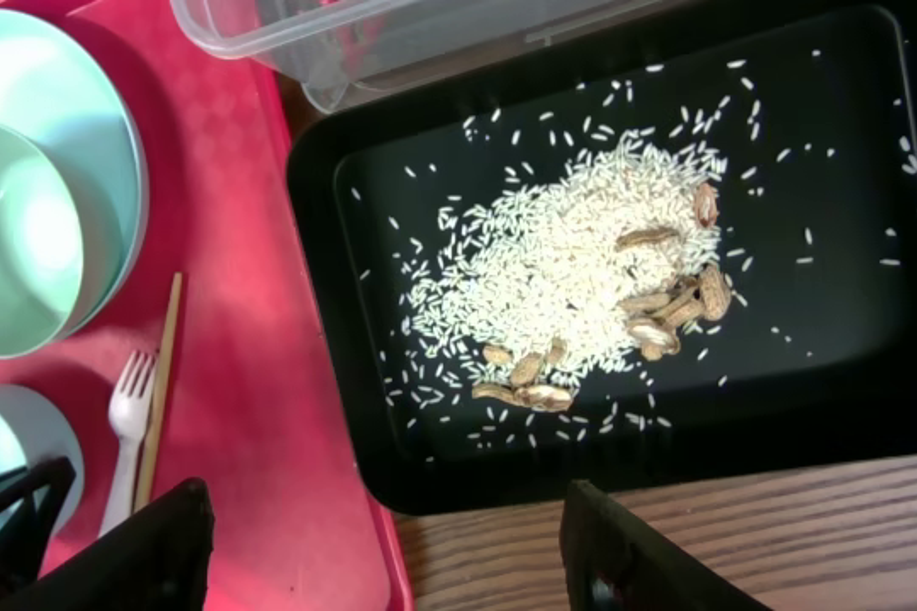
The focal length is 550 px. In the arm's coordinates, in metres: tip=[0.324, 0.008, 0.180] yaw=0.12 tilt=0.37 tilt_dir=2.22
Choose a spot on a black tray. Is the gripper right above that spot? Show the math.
Black tray: at (866, 391)
Spot straight below the gripper: (459, 332)
Error right in the picture ≈ 0.181 m
Error up in the picture ≈ -0.020 m
Picture right, in the arm's axes = (cos(yaw), sin(yaw)) = (cos(0.12), sin(0.12)) = (0.993, 0.120)
Picture up, in the arm's axes = (-sin(yaw), cos(yaw)) = (-0.120, 0.993)
Move = error right * picture right + error up * picture up = 0.181 * (0.993, 0.120) + (-0.020) * (-0.120, 0.993) = (0.182, 0.002) m
New position = tip + move = (0.324, 0.008) + (0.182, 0.002) = (0.506, 0.010) m
Length of the move = sqrt(0.182^2 + 0.002^2) = 0.182 m
Lined up (within 0.02 m)? 0.182 >= 0.02, so no
